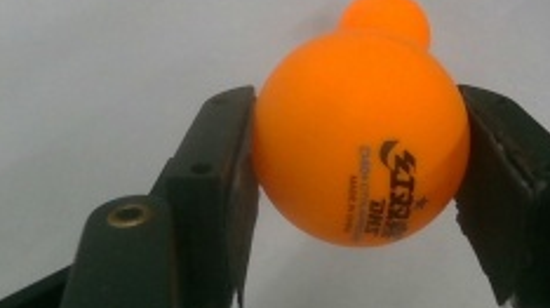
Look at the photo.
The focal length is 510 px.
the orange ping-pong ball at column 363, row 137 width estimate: 4 cm
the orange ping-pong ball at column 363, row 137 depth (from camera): 7 cm
